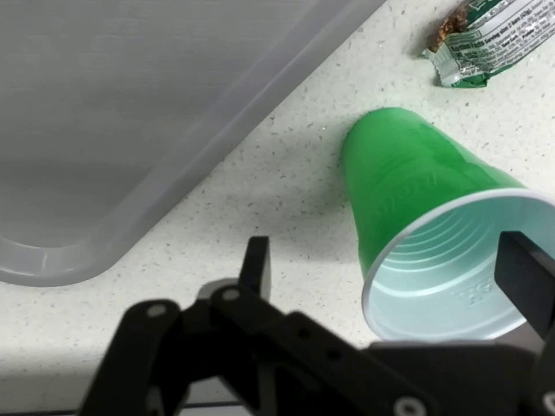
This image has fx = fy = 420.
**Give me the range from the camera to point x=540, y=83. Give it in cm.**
Point x=540, y=83 sits about 24.9 cm away.

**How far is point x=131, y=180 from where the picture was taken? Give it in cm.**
Around 25.9 cm.

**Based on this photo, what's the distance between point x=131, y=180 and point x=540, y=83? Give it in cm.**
Best guess: 25.6 cm.

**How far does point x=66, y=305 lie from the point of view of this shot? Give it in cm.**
Roughly 31.7 cm from the viewpoint.

